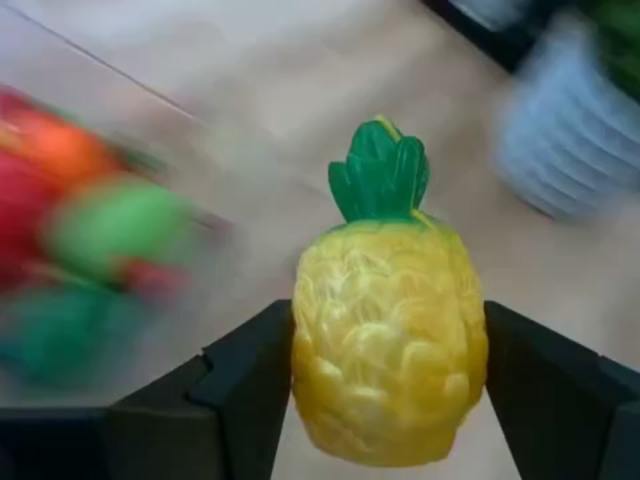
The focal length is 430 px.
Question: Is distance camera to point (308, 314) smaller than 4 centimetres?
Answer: No

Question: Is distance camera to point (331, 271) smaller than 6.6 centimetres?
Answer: No

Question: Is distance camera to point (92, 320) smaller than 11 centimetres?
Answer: No

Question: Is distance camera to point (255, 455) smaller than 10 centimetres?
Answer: Yes

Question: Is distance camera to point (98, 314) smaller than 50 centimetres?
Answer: Yes

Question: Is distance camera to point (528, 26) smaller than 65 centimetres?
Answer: Yes

